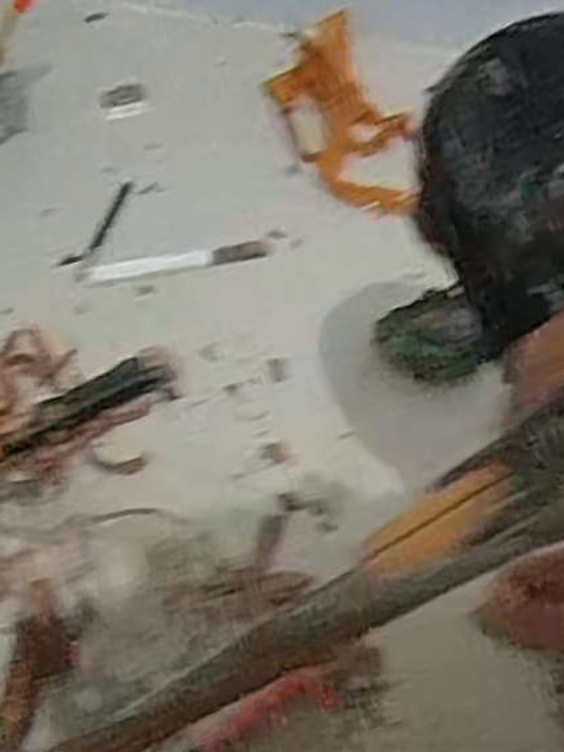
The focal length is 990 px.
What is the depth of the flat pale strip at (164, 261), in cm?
93.1
